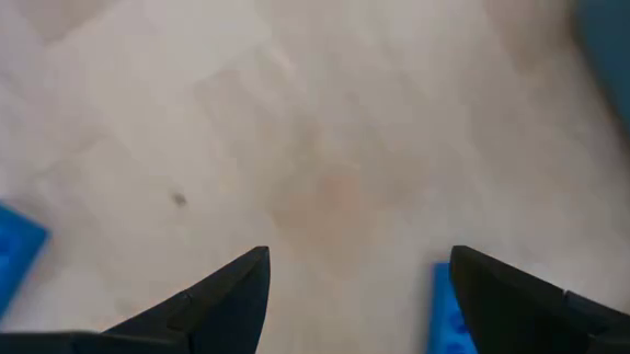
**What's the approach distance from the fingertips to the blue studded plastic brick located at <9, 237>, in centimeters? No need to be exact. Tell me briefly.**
Approximately 4 centimetres.

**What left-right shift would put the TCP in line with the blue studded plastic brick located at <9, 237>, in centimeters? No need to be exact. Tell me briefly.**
Probably 15 centimetres left.

